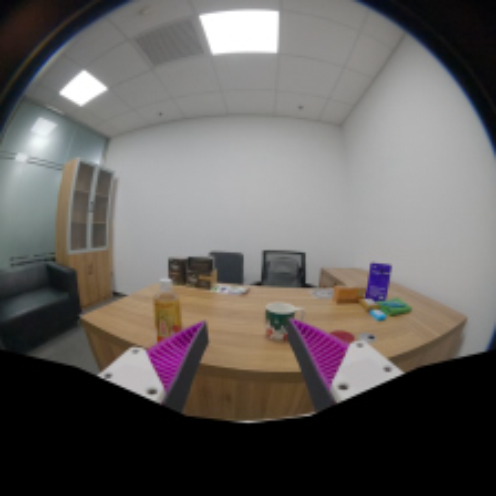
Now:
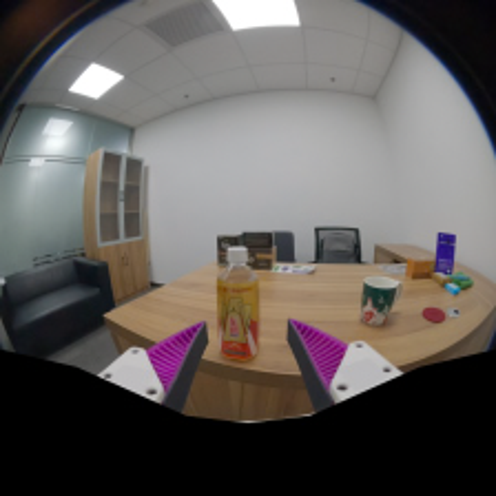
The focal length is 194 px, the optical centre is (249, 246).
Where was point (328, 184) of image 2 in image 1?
[280, 210]
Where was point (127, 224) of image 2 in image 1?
[94, 234]
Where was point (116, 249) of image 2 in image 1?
[83, 257]
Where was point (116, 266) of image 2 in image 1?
[82, 274]
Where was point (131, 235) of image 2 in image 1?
[97, 245]
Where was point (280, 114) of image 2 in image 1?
[243, 139]
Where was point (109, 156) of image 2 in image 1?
[84, 166]
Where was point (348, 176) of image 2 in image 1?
[301, 202]
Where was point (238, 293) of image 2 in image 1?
[164, 308]
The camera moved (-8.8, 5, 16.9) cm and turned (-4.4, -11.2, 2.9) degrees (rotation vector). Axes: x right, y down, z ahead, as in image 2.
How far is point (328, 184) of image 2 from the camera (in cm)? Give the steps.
Same point in image 1: (280, 210)
Lens distortion: too large to triangulate
Depth by eye ≈ 178.8 cm
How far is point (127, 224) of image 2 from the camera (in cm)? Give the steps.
Same point in image 1: (94, 234)
Lens distortion: too large to triangulate
Depth by eye ≈ 197.0 cm
